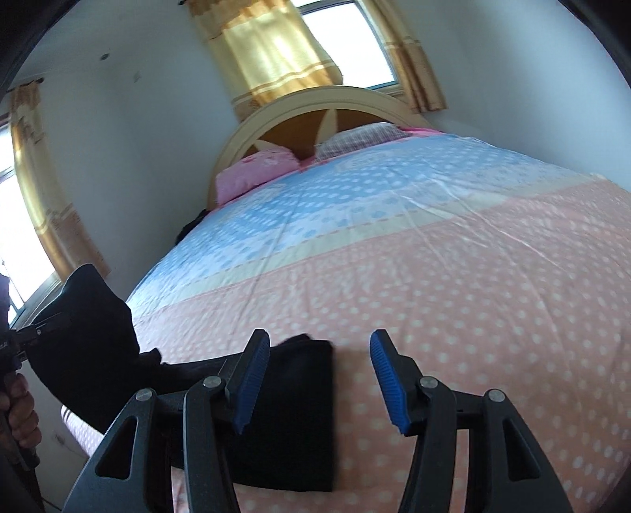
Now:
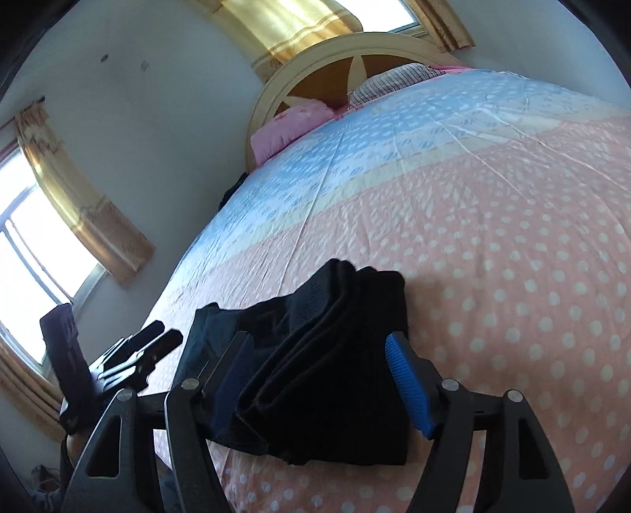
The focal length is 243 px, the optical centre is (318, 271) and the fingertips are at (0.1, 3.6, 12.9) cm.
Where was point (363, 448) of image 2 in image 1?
[298, 478]
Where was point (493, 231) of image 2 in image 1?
[419, 309]
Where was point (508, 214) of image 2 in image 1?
[436, 293]
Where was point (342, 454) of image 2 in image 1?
[281, 481]
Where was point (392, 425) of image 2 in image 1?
[321, 460]
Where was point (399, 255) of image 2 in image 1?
[335, 324]
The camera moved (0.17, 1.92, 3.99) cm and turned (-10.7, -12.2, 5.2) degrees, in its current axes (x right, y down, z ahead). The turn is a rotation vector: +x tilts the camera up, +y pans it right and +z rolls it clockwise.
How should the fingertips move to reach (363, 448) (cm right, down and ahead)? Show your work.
Match in image 1: (298, 478)
Lens distortion: too large to triangulate
Depth by eye ≈ 11.0 cm
Right of the camera ≈ 2.6 cm
Down from the camera ≈ 10.1 cm
From the fingertips = (right, down, depth) - fingertips = (2.6, 10.1, 11.0) - (0.1, 3.6, 12.9) = (2.5, 6.5, -1.9) cm
Would closing now pinch that exact spot? no
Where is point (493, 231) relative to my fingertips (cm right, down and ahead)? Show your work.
Match in image 1: (419, 309)
Lens distortion: too large to triangulate
Depth by eye ≈ 16.3 cm
Right of the camera ≈ 14.7 cm
Down from the camera ≈ -3.4 cm
From the fingertips = (right, down, depth) - fingertips = (14.7, -3.4, 16.3) - (0.1, 3.6, 12.9) = (14.6, -7.0, 3.4) cm
Would closing now pinch that exact spot? no
